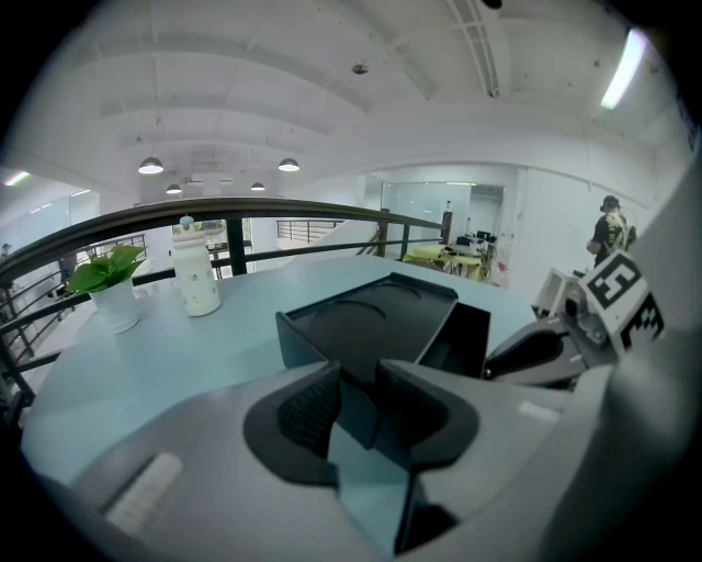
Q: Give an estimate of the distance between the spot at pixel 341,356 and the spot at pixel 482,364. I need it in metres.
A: 0.15 m.
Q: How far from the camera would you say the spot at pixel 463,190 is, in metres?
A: 3.72 m.
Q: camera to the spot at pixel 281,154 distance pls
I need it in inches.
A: 173 in.
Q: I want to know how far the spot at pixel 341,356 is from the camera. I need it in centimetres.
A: 14 cm.
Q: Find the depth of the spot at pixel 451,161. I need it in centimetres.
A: 226 cm.
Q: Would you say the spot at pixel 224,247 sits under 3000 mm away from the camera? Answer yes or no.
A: No.
